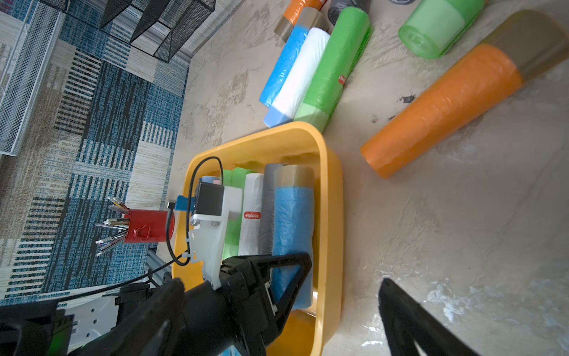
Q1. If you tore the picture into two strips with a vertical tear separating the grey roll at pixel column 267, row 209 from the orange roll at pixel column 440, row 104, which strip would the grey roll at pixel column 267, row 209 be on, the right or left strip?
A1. left

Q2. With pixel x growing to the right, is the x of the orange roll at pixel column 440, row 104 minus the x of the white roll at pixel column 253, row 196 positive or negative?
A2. positive

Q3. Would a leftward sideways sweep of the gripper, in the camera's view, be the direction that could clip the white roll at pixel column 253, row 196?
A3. yes

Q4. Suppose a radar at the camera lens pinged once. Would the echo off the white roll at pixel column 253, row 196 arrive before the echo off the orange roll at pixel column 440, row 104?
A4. no

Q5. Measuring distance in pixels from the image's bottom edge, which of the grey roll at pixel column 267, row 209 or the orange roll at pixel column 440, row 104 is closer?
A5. the grey roll

